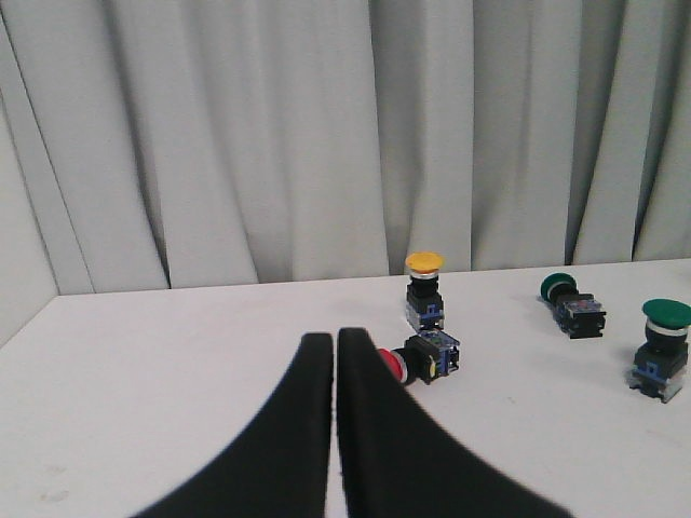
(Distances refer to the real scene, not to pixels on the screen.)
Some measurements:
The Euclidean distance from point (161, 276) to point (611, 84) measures 580 mm.
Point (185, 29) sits 573 mm from the camera.
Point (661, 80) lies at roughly 601 mm from the camera.
